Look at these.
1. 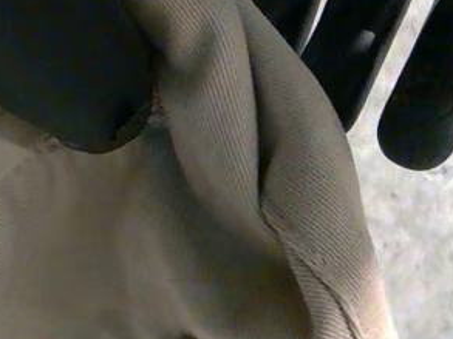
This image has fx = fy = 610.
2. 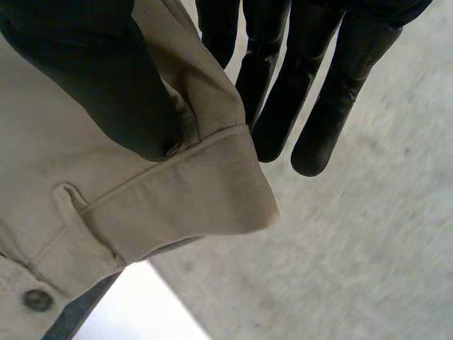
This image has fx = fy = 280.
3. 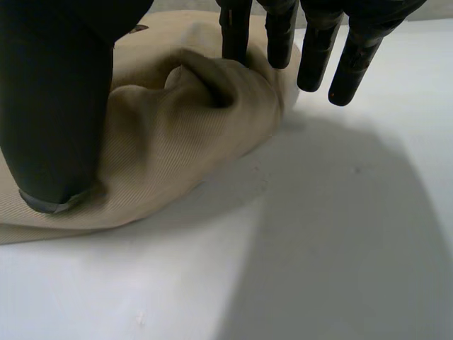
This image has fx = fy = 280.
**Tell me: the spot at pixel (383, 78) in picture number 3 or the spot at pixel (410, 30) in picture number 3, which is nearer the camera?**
The spot at pixel (383, 78) in picture number 3.

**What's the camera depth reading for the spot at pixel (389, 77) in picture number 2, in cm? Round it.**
59 cm.

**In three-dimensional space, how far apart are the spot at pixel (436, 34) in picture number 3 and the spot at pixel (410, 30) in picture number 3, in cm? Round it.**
5 cm.

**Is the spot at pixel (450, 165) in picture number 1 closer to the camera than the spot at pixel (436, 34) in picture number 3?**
Nope.

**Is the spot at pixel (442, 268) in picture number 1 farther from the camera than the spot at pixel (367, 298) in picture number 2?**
Yep.

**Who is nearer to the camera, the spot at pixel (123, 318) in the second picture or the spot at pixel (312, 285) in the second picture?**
The spot at pixel (123, 318) in the second picture.

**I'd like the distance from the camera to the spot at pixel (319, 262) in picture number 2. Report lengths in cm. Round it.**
59 cm.

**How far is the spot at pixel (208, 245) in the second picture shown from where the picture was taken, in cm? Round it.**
67 cm.

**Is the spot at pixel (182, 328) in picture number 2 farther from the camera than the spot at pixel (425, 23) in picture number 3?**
Yep.

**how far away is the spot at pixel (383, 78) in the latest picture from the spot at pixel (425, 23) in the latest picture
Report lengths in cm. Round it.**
36 cm.

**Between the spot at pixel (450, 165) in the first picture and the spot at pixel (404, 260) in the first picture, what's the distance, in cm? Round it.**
12 cm.

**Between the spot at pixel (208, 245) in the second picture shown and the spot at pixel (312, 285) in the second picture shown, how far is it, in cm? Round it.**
25 cm.

